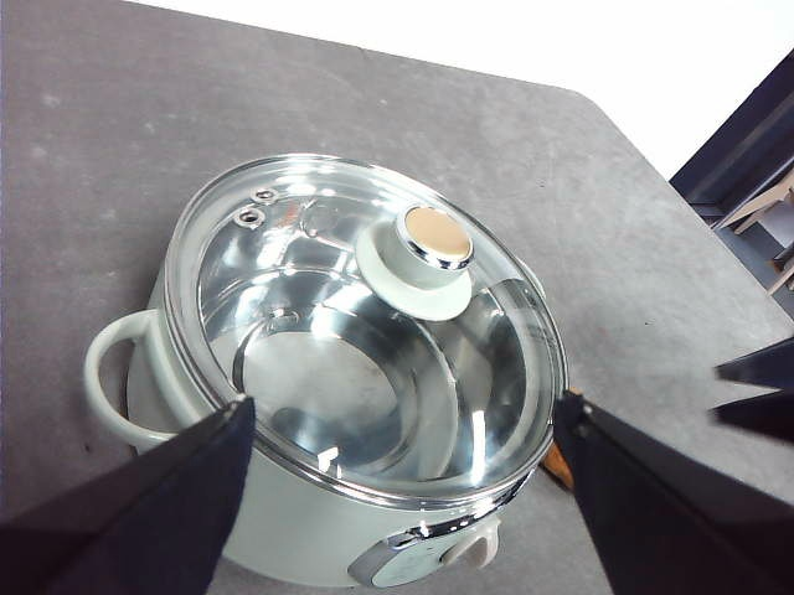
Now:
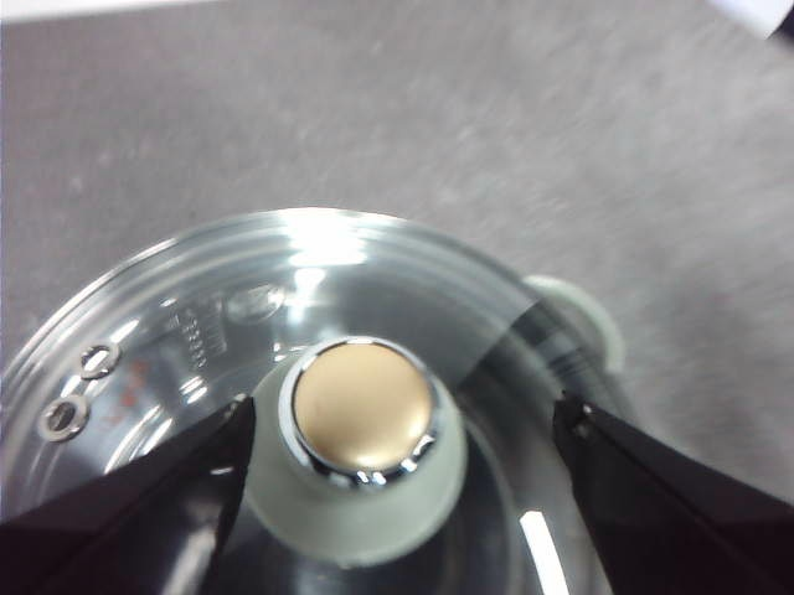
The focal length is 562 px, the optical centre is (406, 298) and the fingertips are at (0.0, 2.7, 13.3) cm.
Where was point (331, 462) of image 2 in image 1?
[422, 248]
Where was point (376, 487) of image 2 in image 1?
[440, 269]
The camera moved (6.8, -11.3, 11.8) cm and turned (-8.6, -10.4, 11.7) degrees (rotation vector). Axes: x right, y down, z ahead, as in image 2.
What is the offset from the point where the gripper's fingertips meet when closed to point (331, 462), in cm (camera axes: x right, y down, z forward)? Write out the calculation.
In image 1: (422, 248)
Lens distortion: small
With the camera's turn undone = (422, 248) rotated by (8.6, 10.4, -11.7) degrees = (507, 147)
Disparity in y = 147 - 462 = -315 px
Pixels from centre = 147 - 298 = -151 px
Depth = (focal length * move down - pixels from centre * move ahead) / disparity = (562 * (-11.3) - (-151) * 11.8) / (-315) = (-6350.6 - (-1781.8)) / (-315) = -4568.8 / (-315) = 14.5 cm
Right of the camera = (x - centre x) * depth / focal length = (331 - 406) * 14.5 / 562 = -1.9 cm
Down from the camera = (y - centre y) * depth / focal length = (462 - 298) * 14.5 / 562 = 4.2 cm
Offset = (right, down, depth) - fingertips = (-1.9, 4.2, 14.5) - (0.0, 2.7, 13.3) = (-1.9, 1.5, 1.2) cm
Would the fingertips close on that exact spot? no
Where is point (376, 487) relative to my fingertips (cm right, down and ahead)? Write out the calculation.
In image 1: (440, 269)
Lens distortion: small
With the camera's turn undone = (440, 269) rotated by (8.6, 10.4, -11.7) degrees = (530, 164)
Disparity in y = 164 - 487 = -323 px
Pixels from centre = 164 - 298 = -134 px
Depth = (focal length * move down - pixels from centre * move ahead) / disparity = (562 * (-11.3) - (-134) * 11.8) / (-323) = (-6350.6 - (-1581.2)) / (-323) = -4769.4 / (-323) = 14.8 cm
Right of the camera = (x - centre x) * depth / focal length = (376 - 406) * 14.8 / 562 = -0.8 cm
Down from the camera = (y - centre y) * depth / focal length = (487 - 298) * 14.8 / 562 = 5.0 cm
Offset = (right, down, depth) - fingertips = (-0.8, 5.0, 14.8) - (0.0, 2.7, 13.3) = (-0.8, 2.3, 1.5) cm
Would the fingertips close on that exact spot? no
